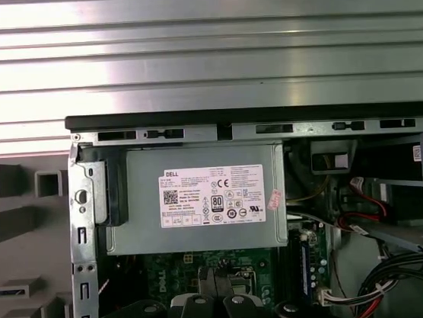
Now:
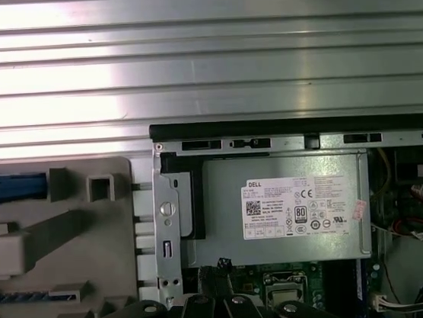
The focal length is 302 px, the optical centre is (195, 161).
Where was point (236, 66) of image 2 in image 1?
[188, 66]
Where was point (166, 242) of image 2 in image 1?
[81, 229]
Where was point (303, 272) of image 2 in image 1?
[251, 268]
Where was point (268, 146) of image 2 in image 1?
[181, 136]
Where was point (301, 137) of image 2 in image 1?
[214, 128]
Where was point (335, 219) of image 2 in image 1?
[251, 208]
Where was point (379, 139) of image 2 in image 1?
[291, 130]
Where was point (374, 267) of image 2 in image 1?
[322, 262]
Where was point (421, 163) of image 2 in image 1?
[337, 154]
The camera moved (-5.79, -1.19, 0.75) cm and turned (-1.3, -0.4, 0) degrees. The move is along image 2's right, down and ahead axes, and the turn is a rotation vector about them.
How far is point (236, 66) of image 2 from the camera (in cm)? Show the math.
Match in image 1: (188, 66)
Lens distortion: small
With the camera's turn undone = (188, 66) rotated by (1.3, 0.4, 0) degrees = (190, 58)
Disparity in x = 190 - 236 = -46 px
Pixels from centre = 190 - 195 = -5 px
Depth = (focal length · move right - pixels from centre · move ahead) / disparity = (302 · (-5.79) - (-5) · 0.75) / (-46) = (-1748.58 - (-3.75)) / (-46) = -1744.83 / (-46) = 37.9 cm
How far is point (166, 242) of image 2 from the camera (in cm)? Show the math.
Match in image 1: (81, 229)
Lens distortion: small
With the camera's turn undone = (81, 229) rotated by (1.3, 0.4, 0) degrees = (84, 222)
Disparity in x = 84 - 166 = -82 px
Pixels from centre = 84 - 195 = -111 px
Depth = (focal length · move right - pixels from centre · move ahead) / disparity = (302 · (-5.79) - (-111) · 0.75) / (-82) = (-1748.58 - (-83.25)) / (-82) = -1665.33 / (-82) = 20.3 cm
